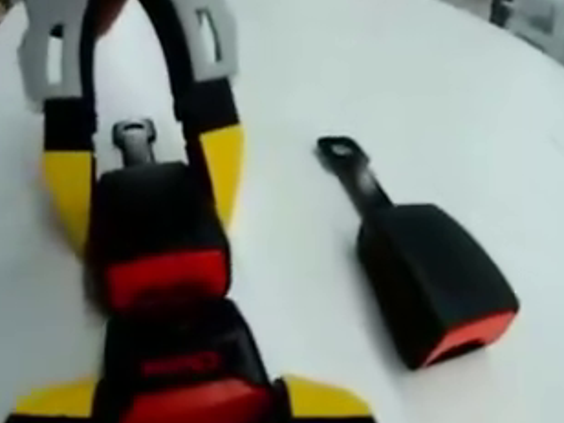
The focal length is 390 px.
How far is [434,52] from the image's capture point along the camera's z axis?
0.496 meters

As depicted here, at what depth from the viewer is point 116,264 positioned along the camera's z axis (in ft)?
0.394

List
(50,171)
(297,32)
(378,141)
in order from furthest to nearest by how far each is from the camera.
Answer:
(297,32) → (378,141) → (50,171)

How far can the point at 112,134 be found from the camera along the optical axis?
220 millimetres

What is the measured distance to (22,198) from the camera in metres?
0.175

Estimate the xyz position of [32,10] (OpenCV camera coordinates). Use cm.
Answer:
(-9.9, -8.8, 12.2)

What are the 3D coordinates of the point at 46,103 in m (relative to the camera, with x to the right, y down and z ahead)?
(-0.093, -0.046, 0.132)

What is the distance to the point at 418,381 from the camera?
0.450 ft

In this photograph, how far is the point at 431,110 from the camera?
0.328 meters

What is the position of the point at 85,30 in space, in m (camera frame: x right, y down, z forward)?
(-0.080, -0.080, 0.138)

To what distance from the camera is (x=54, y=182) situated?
138 mm

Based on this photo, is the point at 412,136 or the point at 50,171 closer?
the point at 50,171

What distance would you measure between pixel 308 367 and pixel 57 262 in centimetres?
11.6

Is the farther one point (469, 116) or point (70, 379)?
point (469, 116)

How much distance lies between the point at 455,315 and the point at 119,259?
4.70 inches

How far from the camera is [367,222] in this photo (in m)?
0.172

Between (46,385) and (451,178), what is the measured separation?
257mm

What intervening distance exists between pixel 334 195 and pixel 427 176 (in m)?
0.077

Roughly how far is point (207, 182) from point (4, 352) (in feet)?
0.369

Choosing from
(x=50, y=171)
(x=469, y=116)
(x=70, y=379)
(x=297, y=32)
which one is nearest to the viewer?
(x=70, y=379)

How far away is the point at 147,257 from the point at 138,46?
0.325m

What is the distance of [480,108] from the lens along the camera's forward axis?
0.362m
